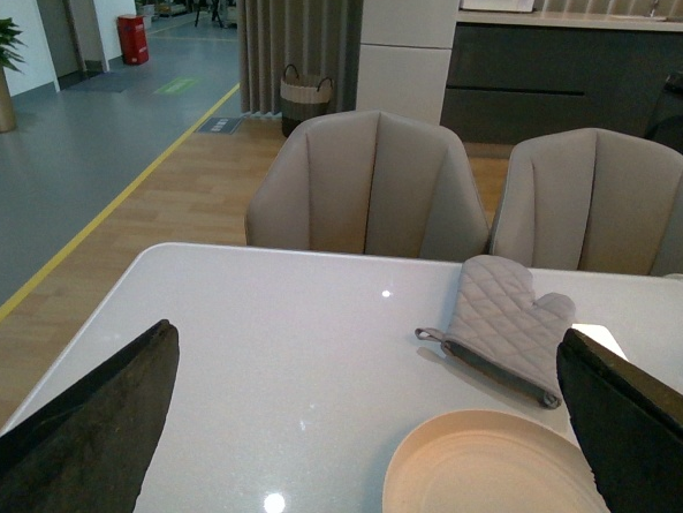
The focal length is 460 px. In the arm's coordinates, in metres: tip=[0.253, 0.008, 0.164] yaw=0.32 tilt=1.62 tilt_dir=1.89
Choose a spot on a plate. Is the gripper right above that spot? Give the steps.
Plate: pixel (470, 460)
Spot straight below the gripper: below the picture
Offset right in the picture ≈ 0.147 m
Offset up in the picture ≈ 0.220 m
Picture right, in the arm's axes = (cos(yaw), sin(yaw)) = (cos(0.32), sin(0.32)) = (0.949, 0.315)
Picture up, in the arm's axes = (-sin(yaw), cos(yaw)) = (-0.315, 0.949)
Move = offset right × picture right + offset up × picture up = 0.147 × (0.949, 0.315) + 0.220 × (-0.315, 0.949) = (0.070, 0.255) m
Target = tip + move = (0.253, 0.008) + (0.070, 0.255) = (0.323, 0.263) m
Distance to move = √(0.070² + 0.255²) = 0.264 m
Lined up (within 0.02 m)? 0.264 ≥ 0.02, so no
